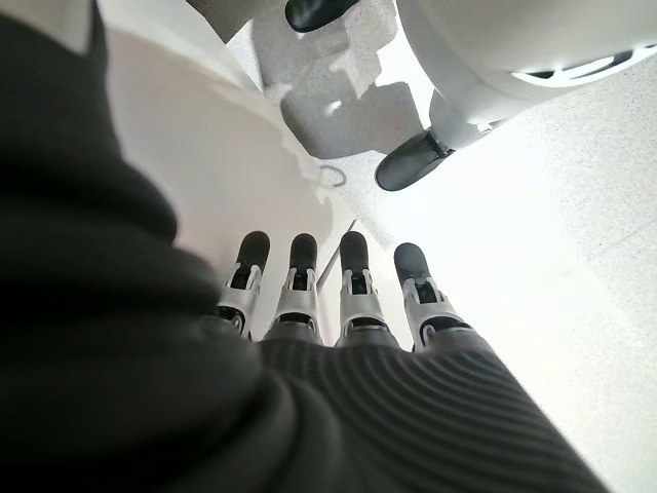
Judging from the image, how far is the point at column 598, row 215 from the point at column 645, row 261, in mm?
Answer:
108
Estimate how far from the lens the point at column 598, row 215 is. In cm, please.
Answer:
47.1
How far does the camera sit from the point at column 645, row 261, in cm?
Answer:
47.1
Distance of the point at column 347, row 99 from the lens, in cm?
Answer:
52.0
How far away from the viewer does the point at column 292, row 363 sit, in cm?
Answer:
6.8
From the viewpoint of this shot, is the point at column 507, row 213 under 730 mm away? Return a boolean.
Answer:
True
